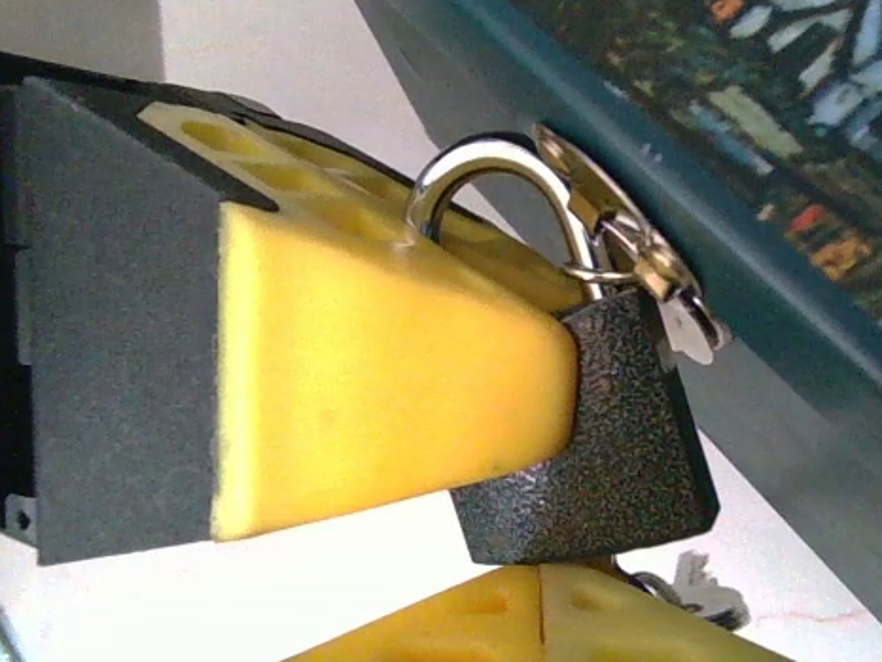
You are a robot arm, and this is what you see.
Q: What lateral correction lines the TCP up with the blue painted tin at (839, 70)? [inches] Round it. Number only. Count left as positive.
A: -1
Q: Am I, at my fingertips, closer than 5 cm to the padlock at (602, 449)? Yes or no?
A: Yes
